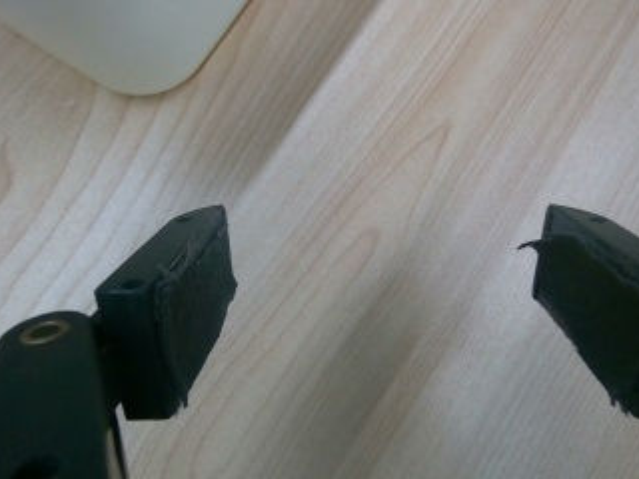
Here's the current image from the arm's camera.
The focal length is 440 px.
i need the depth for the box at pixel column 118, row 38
Approximately 129mm.
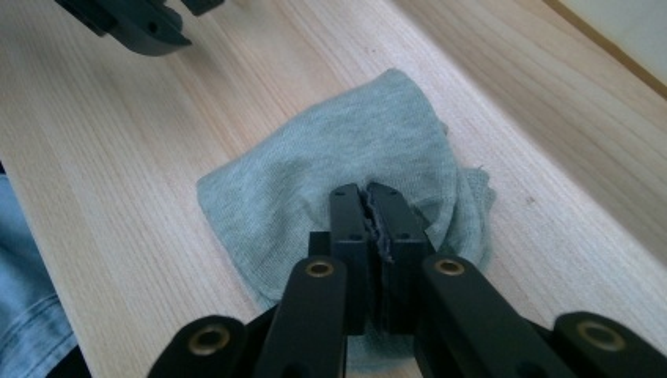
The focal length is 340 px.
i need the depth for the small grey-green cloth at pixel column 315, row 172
Approximately 99mm.
